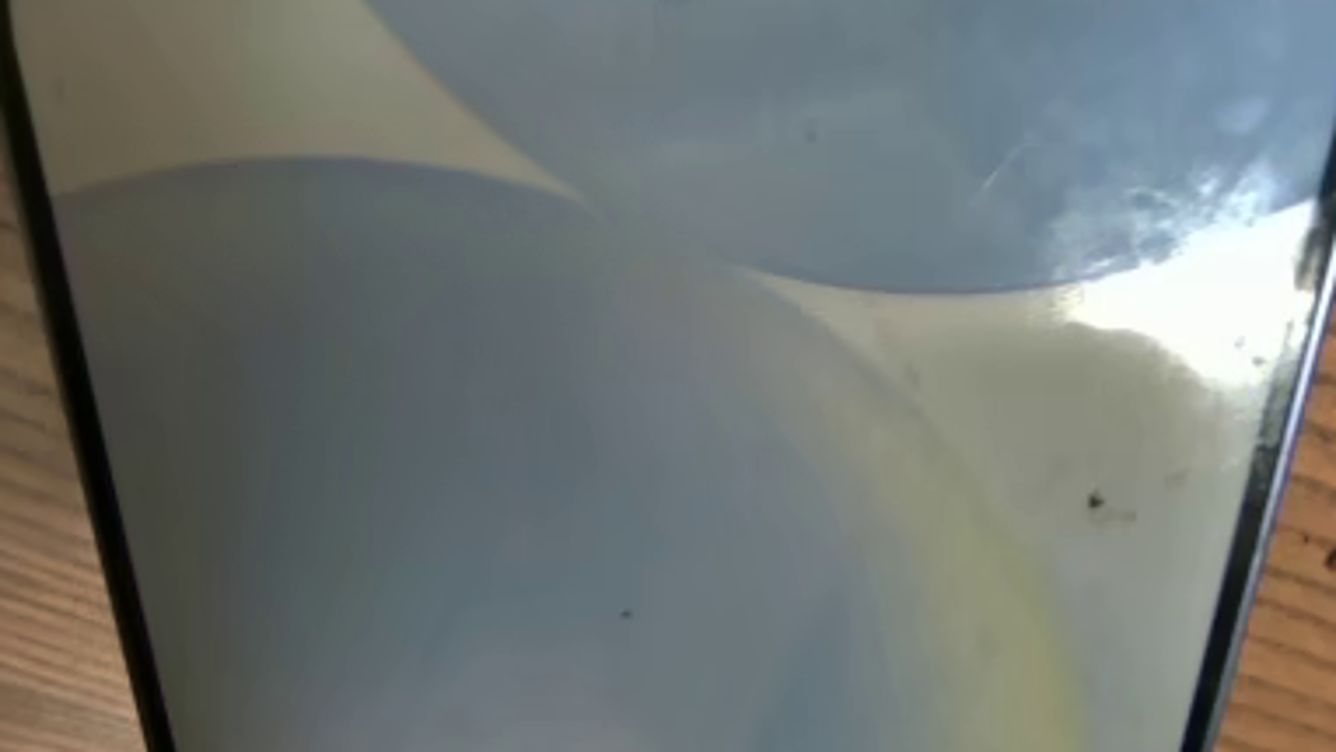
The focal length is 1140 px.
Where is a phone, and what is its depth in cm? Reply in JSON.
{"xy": [694, 257], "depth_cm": 6.4}
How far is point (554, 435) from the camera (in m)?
0.07
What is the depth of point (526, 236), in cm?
6.4
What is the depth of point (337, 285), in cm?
6.5
